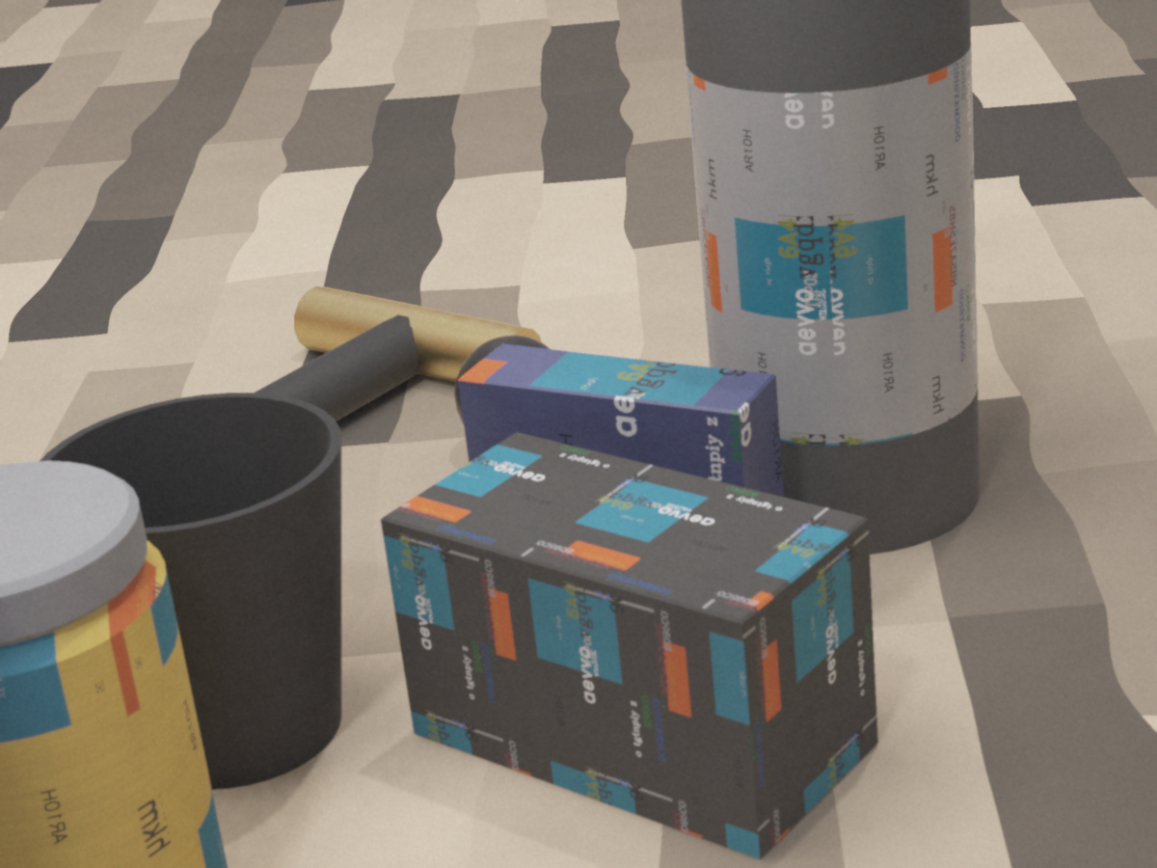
Which is further into the scene, pixel (11,503) or pixel (744,199)? -> Pixel (744,199) is further.
Give me the range from the camera to the box @ (638,636). -> It's 54.2cm away.
What distance is the cup @ (242,563) from the camera at? -> That's 56.4cm.
Give me the range from the camera to pixel (219,488). -> The camera is 63.6cm from pixel (219,488).
I'd like the distance from the camera to pixel (464,575). -> Looks like 57.5cm.
The box @ (638,636) is how far from the cup @ (242,563)? -> That's roughly 10.8cm.
How much distance lies between pixel (464,575) and pixel (313,537), point to point? -> I'd say 4.3cm.
distance from camera to pixel (514,590)? -> Estimated at 56.4cm.
